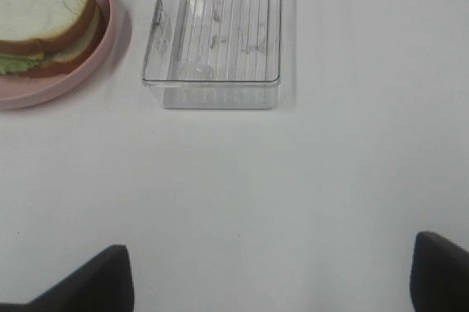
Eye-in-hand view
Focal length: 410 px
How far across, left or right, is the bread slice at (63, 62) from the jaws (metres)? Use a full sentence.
With respect to the gripper tips, the lateral displacement of the bread slice at (63, 62) is 0.197 metres to the left.
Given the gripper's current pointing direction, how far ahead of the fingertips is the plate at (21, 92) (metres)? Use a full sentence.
The approach depth from the fingertips to the plate at (21, 92) is about 0.328 metres.
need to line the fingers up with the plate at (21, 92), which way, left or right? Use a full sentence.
Measured against the claw, the plate at (21, 92) lies left.
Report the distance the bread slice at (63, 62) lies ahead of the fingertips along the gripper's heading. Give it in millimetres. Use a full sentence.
Measured along the approach axis, the fingertips are short of the bread slice at (63, 62) by 334 millimetres.
